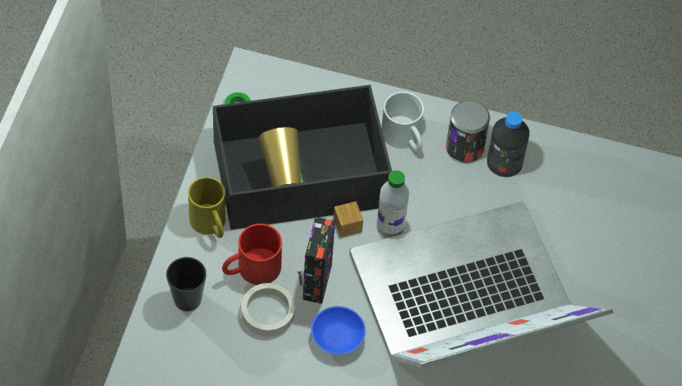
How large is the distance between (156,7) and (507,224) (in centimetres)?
170.1

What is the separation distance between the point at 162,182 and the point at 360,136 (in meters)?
1.117

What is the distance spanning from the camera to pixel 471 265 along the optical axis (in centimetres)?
340.2

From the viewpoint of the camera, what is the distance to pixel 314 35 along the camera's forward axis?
4827 millimetres

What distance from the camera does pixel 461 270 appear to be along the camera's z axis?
133.67 inches

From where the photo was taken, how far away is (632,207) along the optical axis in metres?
3.501

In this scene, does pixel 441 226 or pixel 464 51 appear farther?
pixel 464 51

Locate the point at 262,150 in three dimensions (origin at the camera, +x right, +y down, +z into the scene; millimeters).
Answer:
(-150, -81, 3530)

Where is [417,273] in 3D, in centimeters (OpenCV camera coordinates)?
(14.1, 14.7, 339.0)

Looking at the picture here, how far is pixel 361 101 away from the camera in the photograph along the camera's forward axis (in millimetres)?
3513

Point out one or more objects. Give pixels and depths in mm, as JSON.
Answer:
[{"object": "bottle", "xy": [508, 145], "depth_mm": 3439}, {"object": "box", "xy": [318, 260], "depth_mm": 3231}]

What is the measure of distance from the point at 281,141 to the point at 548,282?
1.812 feet

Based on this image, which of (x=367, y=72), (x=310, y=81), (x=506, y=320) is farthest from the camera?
(x=367, y=72)

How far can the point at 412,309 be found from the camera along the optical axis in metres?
3.347

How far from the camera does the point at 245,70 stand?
3.634 metres

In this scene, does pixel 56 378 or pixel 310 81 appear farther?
pixel 56 378

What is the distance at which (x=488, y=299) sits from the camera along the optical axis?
3365mm

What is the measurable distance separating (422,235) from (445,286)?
0.116 metres
